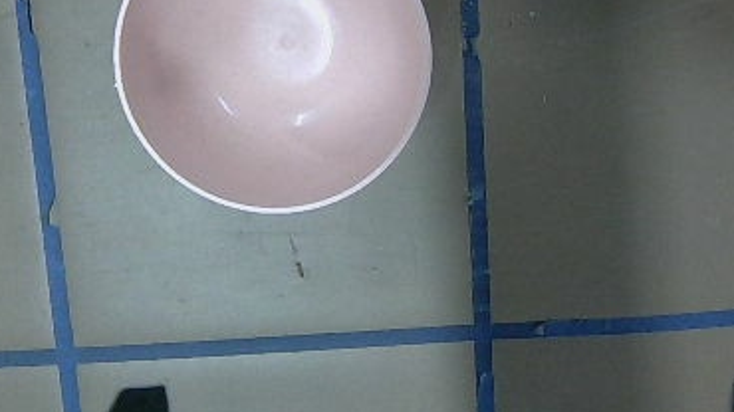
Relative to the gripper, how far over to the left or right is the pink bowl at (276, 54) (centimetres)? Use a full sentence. The left/right displacement of the pink bowl relative to the tool tip is 6.4 centimetres left.
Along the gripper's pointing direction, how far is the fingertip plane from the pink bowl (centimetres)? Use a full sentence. The remaining forward travel before the fingers are even with the pink bowl is 33.5 centimetres.
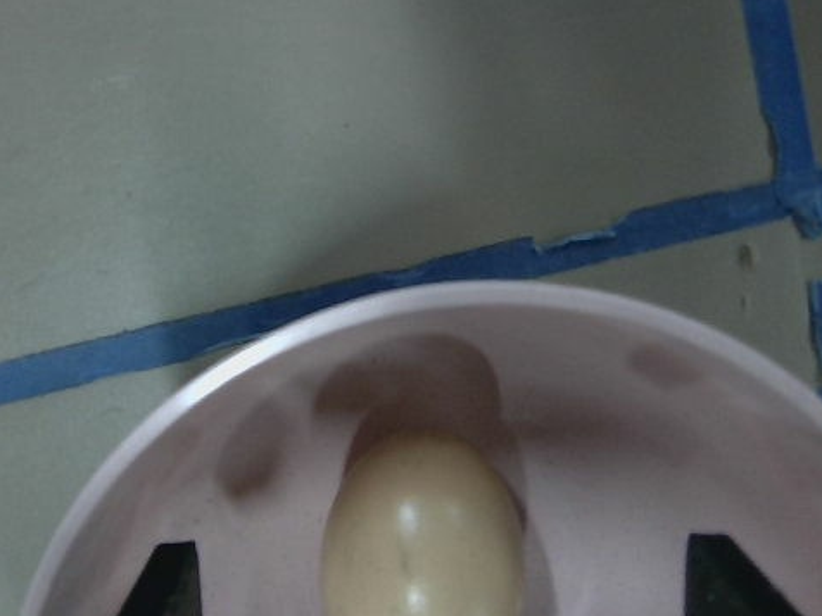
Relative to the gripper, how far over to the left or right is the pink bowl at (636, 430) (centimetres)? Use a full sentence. The left/right displacement of the pink bowl relative to the tool tip is 4.5 centimetres right.
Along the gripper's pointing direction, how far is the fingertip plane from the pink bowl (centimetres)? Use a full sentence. The remaining forward travel before the fingers are even with the pink bowl is 1.6 centimetres.
